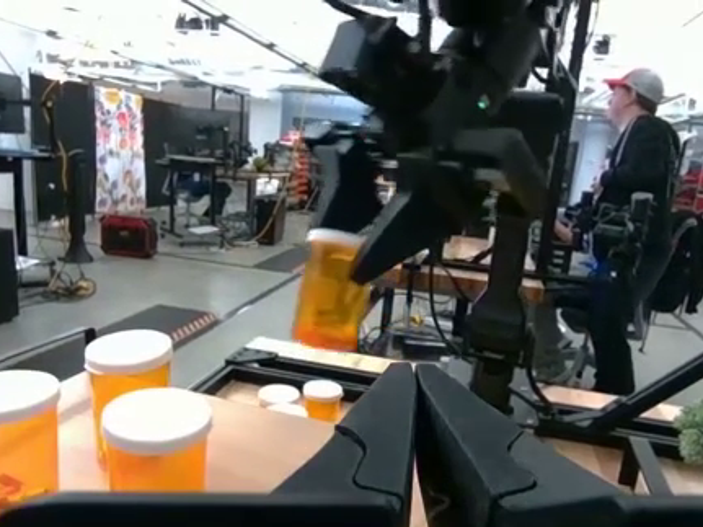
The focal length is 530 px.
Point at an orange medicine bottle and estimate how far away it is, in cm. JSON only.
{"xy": [331, 299], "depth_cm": 31.7}
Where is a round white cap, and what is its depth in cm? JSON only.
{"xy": [132, 351], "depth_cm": 28.9}
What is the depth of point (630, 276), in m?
1.876
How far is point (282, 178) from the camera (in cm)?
530.9
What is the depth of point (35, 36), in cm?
462.1
